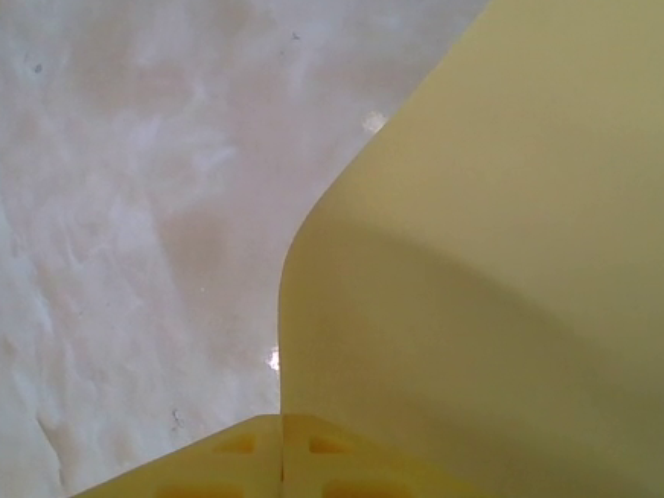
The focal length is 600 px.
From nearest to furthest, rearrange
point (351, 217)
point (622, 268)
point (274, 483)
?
1. point (274, 483)
2. point (622, 268)
3. point (351, 217)

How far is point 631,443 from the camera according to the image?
0.102 meters

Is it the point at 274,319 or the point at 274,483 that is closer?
the point at 274,483

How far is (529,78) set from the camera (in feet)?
0.372

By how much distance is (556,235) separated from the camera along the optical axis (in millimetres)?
109

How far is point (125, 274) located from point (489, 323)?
0.104 metres

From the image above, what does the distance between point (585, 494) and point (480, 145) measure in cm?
6.3

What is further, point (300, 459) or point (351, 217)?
point (351, 217)

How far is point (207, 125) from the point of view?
157 millimetres

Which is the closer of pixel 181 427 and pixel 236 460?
pixel 236 460

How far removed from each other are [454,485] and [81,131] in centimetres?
16.2

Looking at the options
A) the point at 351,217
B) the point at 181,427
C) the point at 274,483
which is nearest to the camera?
the point at 274,483

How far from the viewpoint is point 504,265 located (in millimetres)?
113

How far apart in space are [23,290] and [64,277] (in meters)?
0.023

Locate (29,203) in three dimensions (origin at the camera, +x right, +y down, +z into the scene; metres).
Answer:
(-0.104, -0.016, 0.197)

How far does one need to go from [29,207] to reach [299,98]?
112mm

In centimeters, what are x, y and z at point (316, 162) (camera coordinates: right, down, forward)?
(-0.4, -2.0, 13.8)

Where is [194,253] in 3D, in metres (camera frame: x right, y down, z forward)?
(-0.036, 0.001, 0.156)

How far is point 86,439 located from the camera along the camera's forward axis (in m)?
0.171

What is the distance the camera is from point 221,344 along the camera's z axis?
0.148 meters

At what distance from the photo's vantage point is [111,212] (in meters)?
0.174

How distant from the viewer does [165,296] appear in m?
0.159

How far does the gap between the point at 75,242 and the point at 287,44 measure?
0.092 m
